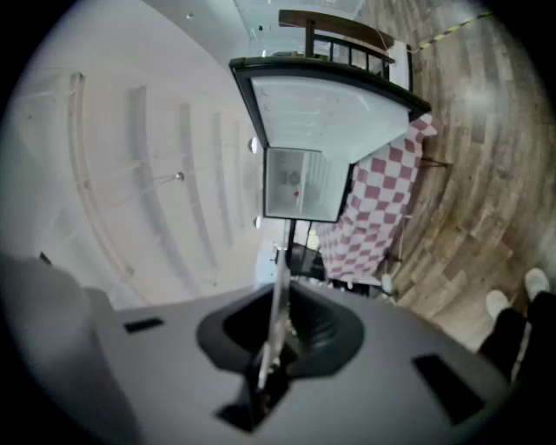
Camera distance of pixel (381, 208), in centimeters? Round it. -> Around 59 centimeters.
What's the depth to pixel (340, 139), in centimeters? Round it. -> I'd say 42 centimeters.
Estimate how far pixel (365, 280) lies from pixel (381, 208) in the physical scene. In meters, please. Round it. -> 0.67 meters
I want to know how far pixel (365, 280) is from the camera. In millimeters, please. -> 920 millimeters from the camera.
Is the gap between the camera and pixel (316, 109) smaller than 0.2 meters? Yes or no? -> no
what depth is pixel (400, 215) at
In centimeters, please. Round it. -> 61 centimeters.
